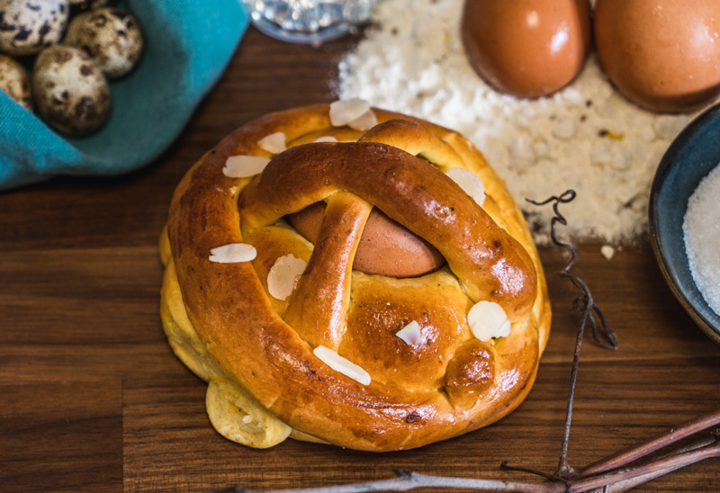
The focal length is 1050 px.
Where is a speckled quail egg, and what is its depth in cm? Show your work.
Pixel: (70, 90)
Edges: (48, 48), (92, 130)
Size in pixels = √((92 - 48)² + (130 - 48)²) = 93 px
Actual size ≈ 3.6 cm
Depth = focal length · actual size / size in pixels = 1050 · 3.6 / 93 = 40.6 cm
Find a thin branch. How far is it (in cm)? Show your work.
Pixel: (585, 317)
Edges: (569, 190), (571, 473)
Size in pixels = √((571 - 569)² + (473 - 190)²) = 283 px
Actual size ≈ 10.0 cm
Depth = focal length · actual size / size in pixels = 1050 · 10.0 / 283 = 37.1 cm
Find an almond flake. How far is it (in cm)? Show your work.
Pixel: (342, 364)
Edges: (315, 348), (370, 381)
Size in pixels = √((370 - 315)² + (381 - 348)²) = 64 px
Actual size ≈ 2.0 cm
Depth = focal length · actual size / size in pixels = 1050 · 2.0 / 64 = 32.8 cm
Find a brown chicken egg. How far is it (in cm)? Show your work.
Pixel: (378, 244)
Edges: (290, 215), (441, 265)
Size in pixels = √((441 - 290)² + (265 - 215)²) = 159 px
Actual size ≈ 5.1 cm
Depth = focal length · actual size / size in pixels = 1050 · 5.1 / 159 = 33.7 cm
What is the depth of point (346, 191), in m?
0.34
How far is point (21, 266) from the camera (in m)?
0.40
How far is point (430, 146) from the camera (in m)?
0.35
